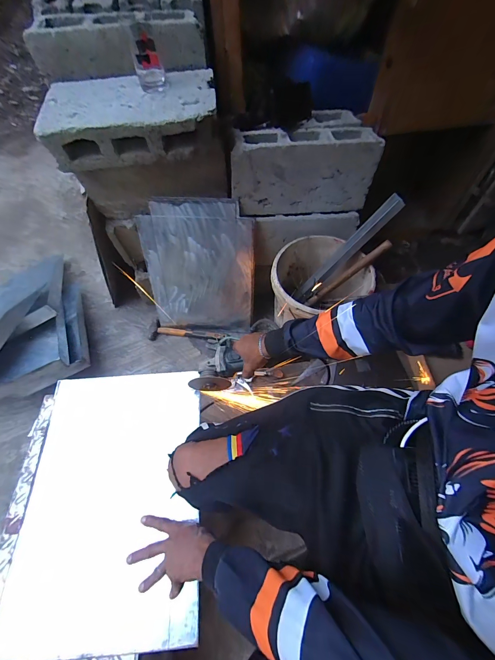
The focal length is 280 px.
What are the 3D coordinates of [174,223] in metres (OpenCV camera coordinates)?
(-0.218, -0.319, 0.846)

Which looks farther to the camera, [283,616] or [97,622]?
[97,622]

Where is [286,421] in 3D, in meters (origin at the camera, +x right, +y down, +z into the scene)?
(0.063, 0.146, 0.451)

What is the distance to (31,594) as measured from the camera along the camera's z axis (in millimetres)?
511

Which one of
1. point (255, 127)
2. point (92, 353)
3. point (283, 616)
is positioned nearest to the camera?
point (283, 616)

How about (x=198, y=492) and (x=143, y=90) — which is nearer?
(x=198, y=492)

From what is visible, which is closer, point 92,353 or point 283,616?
point 283,616

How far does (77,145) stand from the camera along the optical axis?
63.4cm

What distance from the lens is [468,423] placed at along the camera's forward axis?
0.919ft

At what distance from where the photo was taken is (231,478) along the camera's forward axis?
0.431 meters

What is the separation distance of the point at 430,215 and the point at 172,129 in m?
1.212

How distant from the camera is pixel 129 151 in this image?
656 mm

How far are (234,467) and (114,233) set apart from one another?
0.795 metres

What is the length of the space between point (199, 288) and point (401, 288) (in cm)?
70.7

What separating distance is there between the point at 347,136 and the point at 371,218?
8.57 inches

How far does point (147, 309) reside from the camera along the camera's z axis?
45.26 inches

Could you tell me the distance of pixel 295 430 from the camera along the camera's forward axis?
0.436 meters

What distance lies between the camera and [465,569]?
258 millimetres

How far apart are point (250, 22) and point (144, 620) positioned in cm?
133.2

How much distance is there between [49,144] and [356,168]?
0.748 m

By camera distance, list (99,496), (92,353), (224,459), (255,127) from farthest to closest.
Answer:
1. (92,353)
2. (255,127)
3. (99,496)
4. (224,459)

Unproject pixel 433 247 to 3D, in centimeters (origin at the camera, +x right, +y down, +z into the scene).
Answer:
(92.4, -41.0, 139.9)

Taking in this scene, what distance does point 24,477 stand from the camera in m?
0.607
